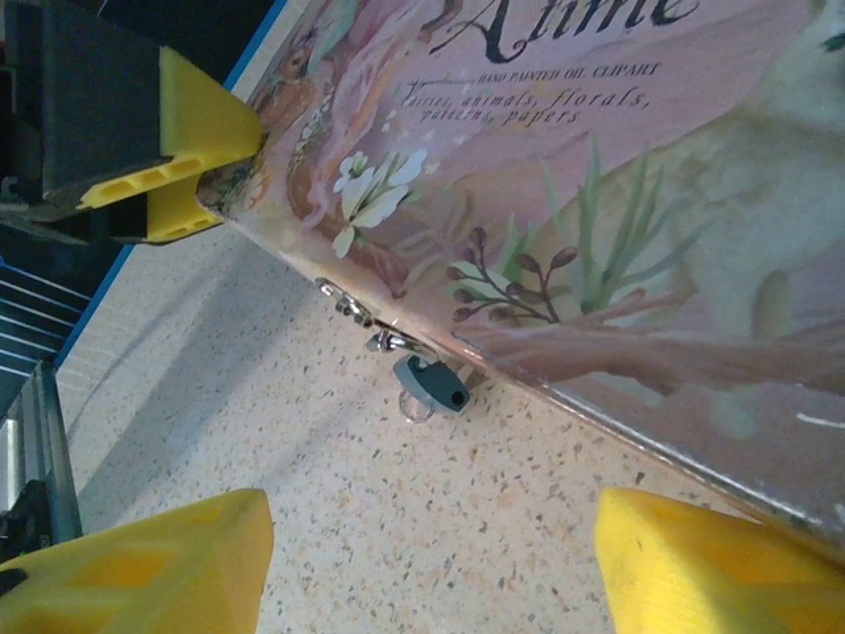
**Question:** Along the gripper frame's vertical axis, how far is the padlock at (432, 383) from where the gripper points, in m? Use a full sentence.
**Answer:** The gripper's vertical error to the padlock at (432, 383), expressed in its own frame, is 0.027 m down.

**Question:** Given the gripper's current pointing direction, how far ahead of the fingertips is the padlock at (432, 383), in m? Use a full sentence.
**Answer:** The remaining forward travel before the fingers are even with the padlock at (432, 383) is 0.085 m.

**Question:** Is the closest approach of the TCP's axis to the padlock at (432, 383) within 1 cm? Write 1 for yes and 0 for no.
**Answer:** 0

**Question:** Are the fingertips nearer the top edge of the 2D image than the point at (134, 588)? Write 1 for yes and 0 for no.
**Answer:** 1.

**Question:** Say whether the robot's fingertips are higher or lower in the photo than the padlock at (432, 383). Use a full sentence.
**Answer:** The robot's fingertips are lower in the photo.

